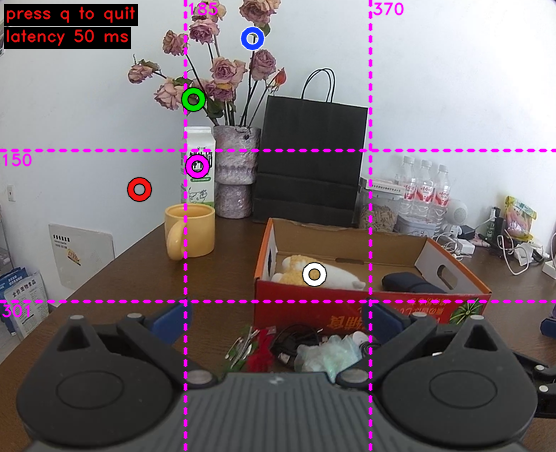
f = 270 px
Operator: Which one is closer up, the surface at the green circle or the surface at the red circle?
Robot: The surface at the green circle.
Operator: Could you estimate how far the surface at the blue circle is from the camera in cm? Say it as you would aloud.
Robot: Sixty-four centimetres.
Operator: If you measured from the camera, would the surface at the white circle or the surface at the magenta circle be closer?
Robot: The surface at the white circle.
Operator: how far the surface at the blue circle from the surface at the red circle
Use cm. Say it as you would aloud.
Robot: Sixty centimetres.
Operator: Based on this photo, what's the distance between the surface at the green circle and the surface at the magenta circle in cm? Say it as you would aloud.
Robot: Seventeen centimetres.
